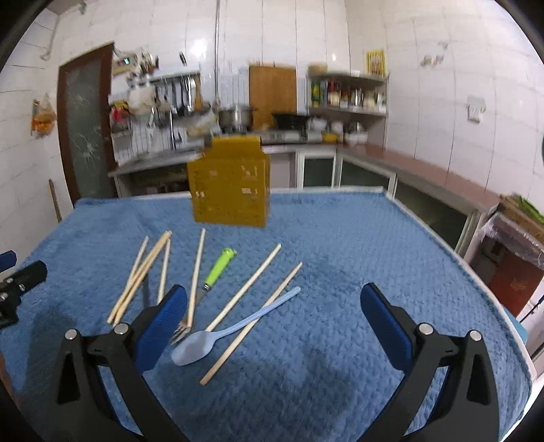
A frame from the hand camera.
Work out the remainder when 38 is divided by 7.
The remainder is 3
I want to know how far the point at (x=253, y=70) is from the camera. (in inches)
About 54.5 inches from the camera.
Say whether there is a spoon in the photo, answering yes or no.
Yes
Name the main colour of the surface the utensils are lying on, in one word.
Blue
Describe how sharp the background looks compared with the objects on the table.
The background is softer and blurrier than the objects on the table.
Which is at less depth: the point at (x=204, y=221) or the point at (x=372, y=112)?
I'd say the point at (x=204, y=221).
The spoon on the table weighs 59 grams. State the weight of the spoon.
59 grams
Estimate how far from the lens the light blue spoon near (x=217, y=334) is. (in inches)
Estimated at 7.9 inches.
Find the distance between the green handle near (x=219, y=268) and the camera. (in inches)
Depth: 11.5 inches.
